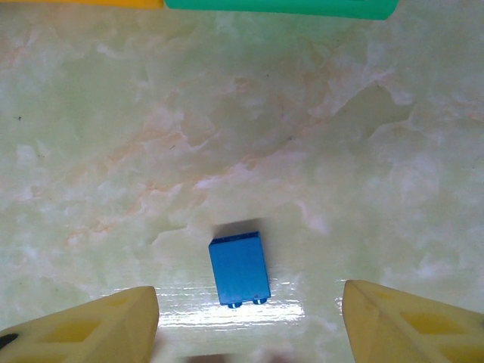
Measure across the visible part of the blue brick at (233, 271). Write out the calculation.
Real size ≈ 3.2 cm
Opposite edges: (214, 275), (266, 265)
Size in the image = √((266 − 214)² + (275 − 265)²) = 53 px
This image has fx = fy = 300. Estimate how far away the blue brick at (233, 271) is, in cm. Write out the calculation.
Distance from the camera = focal length × real size ÷ size in the image = 300 × 3.2 ÷ 53 = 18.1 cm
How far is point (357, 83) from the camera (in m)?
0.181
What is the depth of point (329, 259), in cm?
18.8
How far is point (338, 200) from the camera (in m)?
0.186
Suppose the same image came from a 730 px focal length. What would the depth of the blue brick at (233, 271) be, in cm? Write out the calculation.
Distance from the camera = focal length × real size ÷ size in the image = 730 × 3.2 ÷ 53 = 44.1 cm
